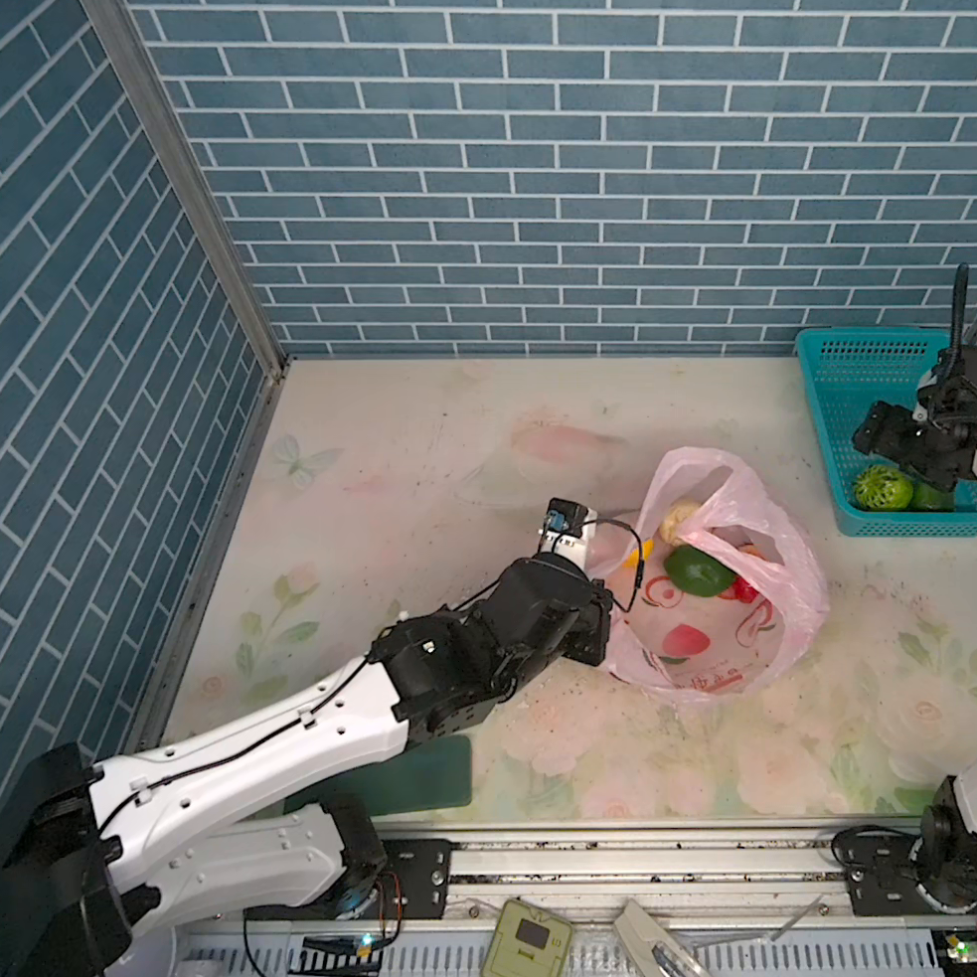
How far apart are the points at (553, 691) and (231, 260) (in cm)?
78.3
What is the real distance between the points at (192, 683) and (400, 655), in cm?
51.7
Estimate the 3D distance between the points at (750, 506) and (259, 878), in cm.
52.7
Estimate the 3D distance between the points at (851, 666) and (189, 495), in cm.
91.4
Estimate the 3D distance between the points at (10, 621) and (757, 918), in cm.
78.7
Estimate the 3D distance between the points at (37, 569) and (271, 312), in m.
0.571
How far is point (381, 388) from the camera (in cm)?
121.0
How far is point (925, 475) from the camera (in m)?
0.873
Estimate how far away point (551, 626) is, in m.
0.562
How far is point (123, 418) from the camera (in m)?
0.881
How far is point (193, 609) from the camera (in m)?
0.999
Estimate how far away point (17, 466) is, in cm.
71.3
